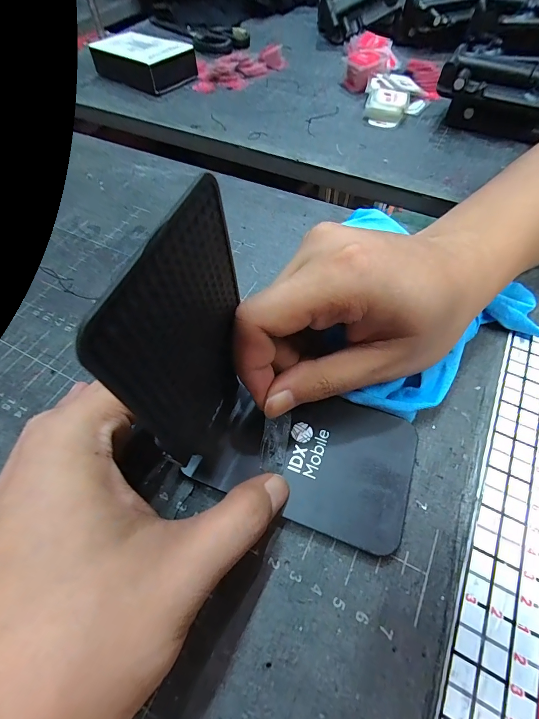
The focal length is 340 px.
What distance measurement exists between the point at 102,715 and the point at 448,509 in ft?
0.48

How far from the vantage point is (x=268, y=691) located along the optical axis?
0.13 meters

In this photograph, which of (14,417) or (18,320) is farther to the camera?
(18,320)

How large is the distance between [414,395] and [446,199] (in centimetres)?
19.8

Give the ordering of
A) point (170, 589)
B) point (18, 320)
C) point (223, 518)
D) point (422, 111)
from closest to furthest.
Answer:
point (170, 589), point (223, 518), point (18, 320), point (422, 111)

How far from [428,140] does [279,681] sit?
42.3 cm

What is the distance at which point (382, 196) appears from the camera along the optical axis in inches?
12.11

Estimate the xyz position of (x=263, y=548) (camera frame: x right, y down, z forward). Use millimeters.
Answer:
(-3, 85, 152)

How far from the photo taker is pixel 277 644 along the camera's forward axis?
135 millimetres

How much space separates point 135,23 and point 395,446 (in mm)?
790

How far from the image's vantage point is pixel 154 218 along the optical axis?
0.28m

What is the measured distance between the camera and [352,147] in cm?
32.4

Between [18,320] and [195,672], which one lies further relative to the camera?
[18,320]

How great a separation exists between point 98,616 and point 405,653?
0.12m

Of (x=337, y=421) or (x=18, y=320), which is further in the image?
(x=18, y=320)

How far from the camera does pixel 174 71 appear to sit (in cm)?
40.2

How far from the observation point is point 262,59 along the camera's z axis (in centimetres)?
42.7

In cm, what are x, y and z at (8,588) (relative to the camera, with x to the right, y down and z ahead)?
(-6.7, 5.9, 8.6)

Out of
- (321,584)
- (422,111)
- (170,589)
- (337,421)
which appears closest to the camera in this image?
(170,589)

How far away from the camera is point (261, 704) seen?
12.5cm

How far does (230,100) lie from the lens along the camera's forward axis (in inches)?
15.29

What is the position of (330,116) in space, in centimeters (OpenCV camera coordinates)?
(6.5, -26.0, 36.3)

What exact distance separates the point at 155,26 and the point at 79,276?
55.8 centimetres
